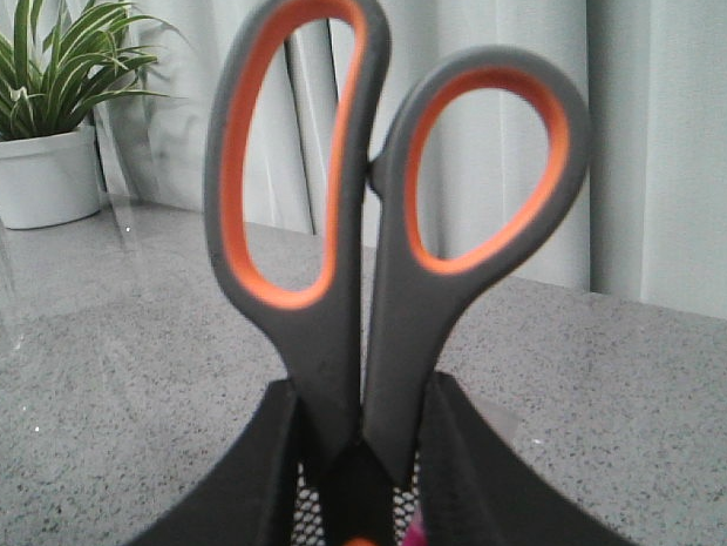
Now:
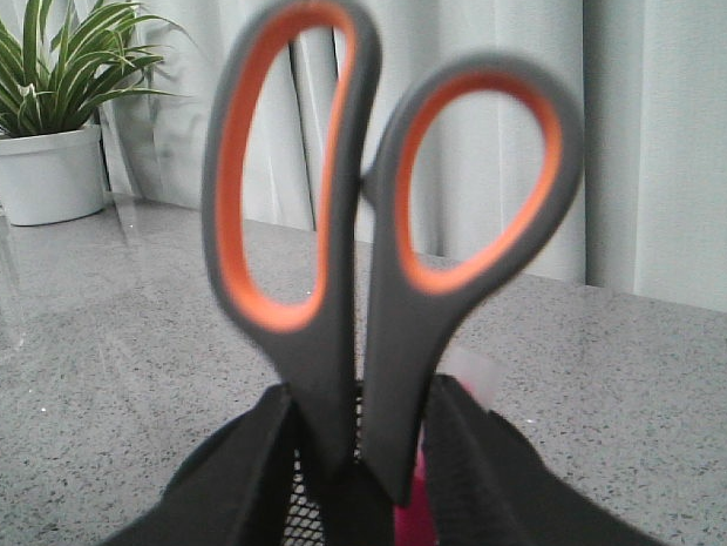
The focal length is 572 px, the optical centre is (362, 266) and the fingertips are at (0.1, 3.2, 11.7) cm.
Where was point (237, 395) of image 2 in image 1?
[236, 413]
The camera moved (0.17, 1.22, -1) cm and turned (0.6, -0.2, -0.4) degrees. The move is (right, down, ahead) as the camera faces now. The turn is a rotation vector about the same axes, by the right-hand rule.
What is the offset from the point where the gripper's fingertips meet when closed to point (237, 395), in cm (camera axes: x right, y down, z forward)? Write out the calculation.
Match in image 1: (236, 413)
Lens distortion: small
Corrected for the turn = (236, 413) rotated by (-0.6, 0.2, 0.4) degrees = (237, 418)
Disparity in y = 418 - 395 = 23 px
Pixels from centre = 418 - 266 = 152 px
Depth = (focal length · move down - pixels from centre · move ahead) / disparity = (572 · 1.22 - 152 · (-1)) / 23 = (697.84 - (-152)) / 23 = 849.84 / 23 = 36.9 cm
Right of the camera = (x - centre x) · depth / focal length = (237 - 362) · 36.9 / 572 = -8.1 cm
Down from the camera = (y - centre y) · depth / focal length = (395 - 266) · 36.9 / 572 = 8.3 cm
From the fingertips = (right, down, depth) - fingertips = (-8.1, 8.3, 36.9) - (0.1, 3.2, 11.7) = (-8.2, 5.1, 25.2) cm
Between the fingers? no
